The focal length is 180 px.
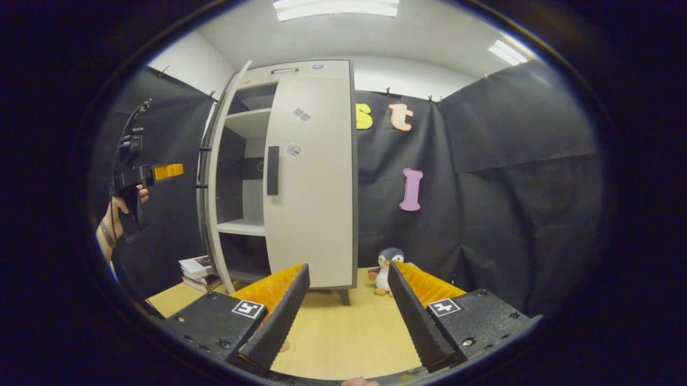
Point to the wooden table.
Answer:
(343, 332)

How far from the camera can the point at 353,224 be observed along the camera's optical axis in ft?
1.635

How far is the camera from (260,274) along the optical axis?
1.863 ft

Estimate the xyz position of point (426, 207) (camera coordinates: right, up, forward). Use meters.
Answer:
(0.551, -0.074, 1.038)

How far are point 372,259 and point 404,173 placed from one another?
26.32 inches

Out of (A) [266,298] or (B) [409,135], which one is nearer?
(A) [266,298]

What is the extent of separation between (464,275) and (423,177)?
2.835 feet

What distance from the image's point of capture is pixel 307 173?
1.524ft

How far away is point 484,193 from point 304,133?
101.7 cm

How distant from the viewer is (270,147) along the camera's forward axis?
425 millimetres

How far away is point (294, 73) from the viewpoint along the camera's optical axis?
18.64 inches

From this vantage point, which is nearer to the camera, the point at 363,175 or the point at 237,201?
the point at 237,201

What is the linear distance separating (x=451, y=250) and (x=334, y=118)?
1.201 m

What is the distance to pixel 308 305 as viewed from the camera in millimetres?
530

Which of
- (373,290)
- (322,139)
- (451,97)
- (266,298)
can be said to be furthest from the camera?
(451,97)

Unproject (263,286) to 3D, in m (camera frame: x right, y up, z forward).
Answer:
(-0.057, -0.071, 0.096)

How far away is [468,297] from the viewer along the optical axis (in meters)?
0.062

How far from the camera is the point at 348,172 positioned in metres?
0.492

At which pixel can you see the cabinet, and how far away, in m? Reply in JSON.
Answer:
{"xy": [311, 177], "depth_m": 0.468}

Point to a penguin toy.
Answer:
[385, 271]
